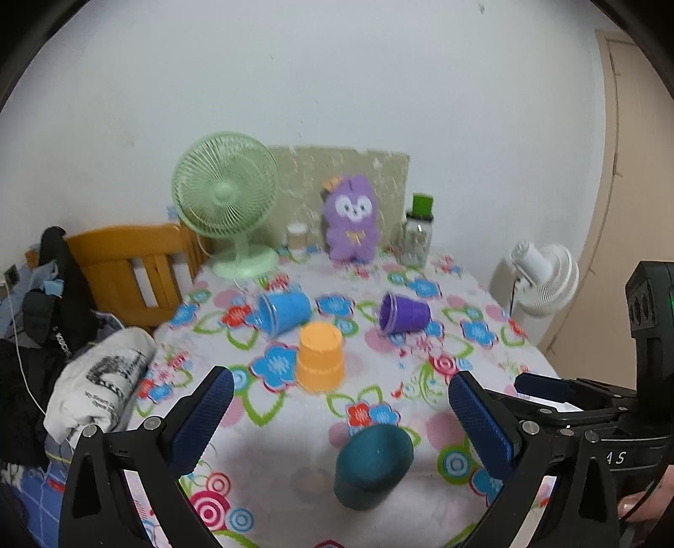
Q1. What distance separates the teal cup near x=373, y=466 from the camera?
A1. 6.1 inches.

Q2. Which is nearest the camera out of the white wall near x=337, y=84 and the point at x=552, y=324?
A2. The white wall near x=337, y=84.

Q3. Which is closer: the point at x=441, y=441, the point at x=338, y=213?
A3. The point at x=441, y=441.

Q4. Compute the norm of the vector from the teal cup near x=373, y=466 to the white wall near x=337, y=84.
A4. 29.1 inches.

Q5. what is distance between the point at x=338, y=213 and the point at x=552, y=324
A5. 52.8 inches.

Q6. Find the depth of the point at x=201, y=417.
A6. 3.1 inches.

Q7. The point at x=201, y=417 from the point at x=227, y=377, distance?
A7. 1.1 inches.

